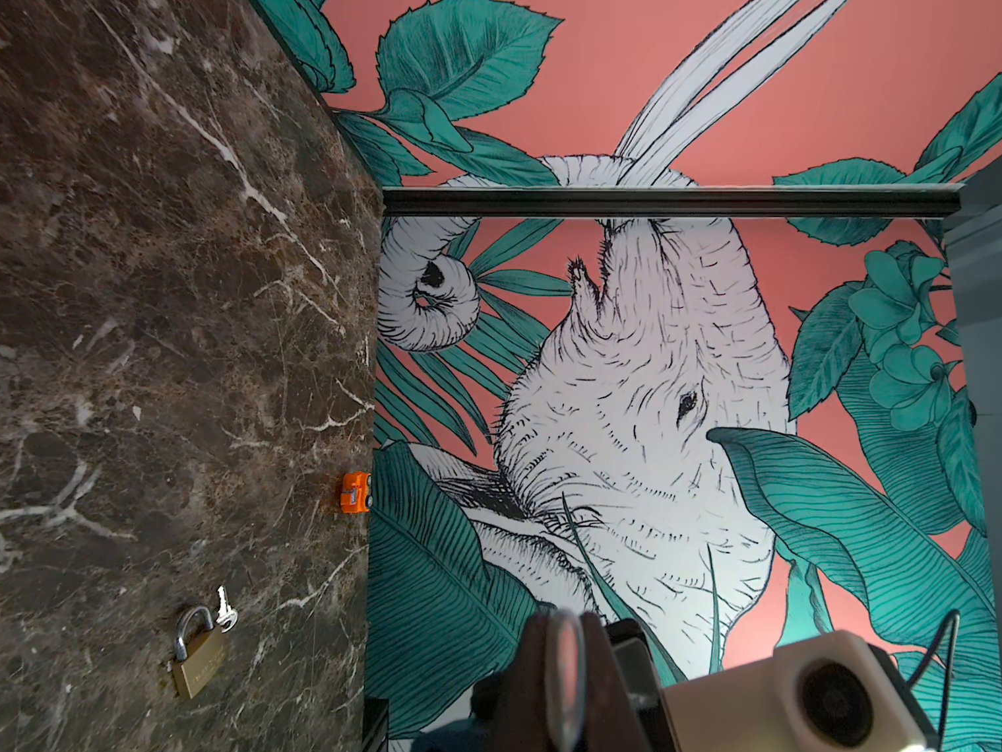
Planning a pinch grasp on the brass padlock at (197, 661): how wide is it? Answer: About 3.3 cm.
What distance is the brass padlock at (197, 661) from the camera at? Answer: About 30.0 cm.
